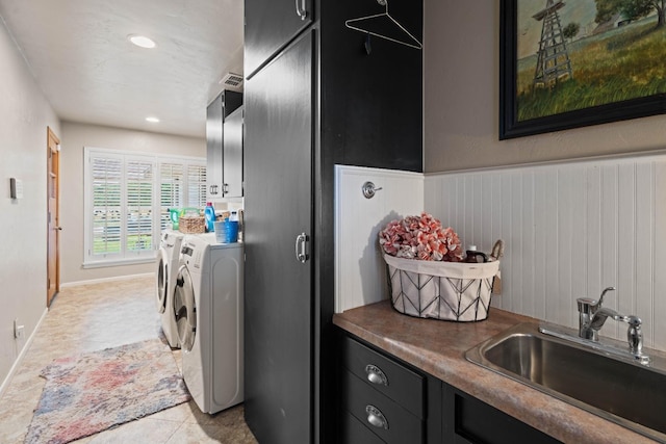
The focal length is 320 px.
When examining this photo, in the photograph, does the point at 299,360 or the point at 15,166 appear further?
the point at 15,166

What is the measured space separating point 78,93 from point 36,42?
1236 millimetres

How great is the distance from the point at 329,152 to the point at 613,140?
0.90 meters

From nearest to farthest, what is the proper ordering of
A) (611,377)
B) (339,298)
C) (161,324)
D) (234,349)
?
1. (611,377)
2. (339,298)
3. (234,349)
4. (161,324)

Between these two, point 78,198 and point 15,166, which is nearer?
point 15,166

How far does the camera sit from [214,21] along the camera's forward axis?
214 centimetres

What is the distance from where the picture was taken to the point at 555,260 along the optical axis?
112 centimetres

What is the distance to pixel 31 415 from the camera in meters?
1.88

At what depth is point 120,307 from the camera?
3883 mm

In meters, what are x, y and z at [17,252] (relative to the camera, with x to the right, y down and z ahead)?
(-2.48, 0.24, 2.51)

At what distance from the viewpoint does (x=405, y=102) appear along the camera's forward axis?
1.43 m

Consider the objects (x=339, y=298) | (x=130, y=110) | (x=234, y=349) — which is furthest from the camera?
(x=130, y=110)

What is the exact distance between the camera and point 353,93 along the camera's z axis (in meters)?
1.24

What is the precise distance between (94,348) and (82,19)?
257cm

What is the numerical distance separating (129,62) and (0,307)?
2093 millimetres

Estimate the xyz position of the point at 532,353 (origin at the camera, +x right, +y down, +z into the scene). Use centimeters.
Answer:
(63, 41, 100)

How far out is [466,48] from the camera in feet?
4.45

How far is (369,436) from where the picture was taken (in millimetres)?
1028

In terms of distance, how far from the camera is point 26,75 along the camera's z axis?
111 inches

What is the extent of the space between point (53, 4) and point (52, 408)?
2486 millimetres

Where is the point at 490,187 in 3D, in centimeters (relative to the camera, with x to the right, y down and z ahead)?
(64, -14, 129)

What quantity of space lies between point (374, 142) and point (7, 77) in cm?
278
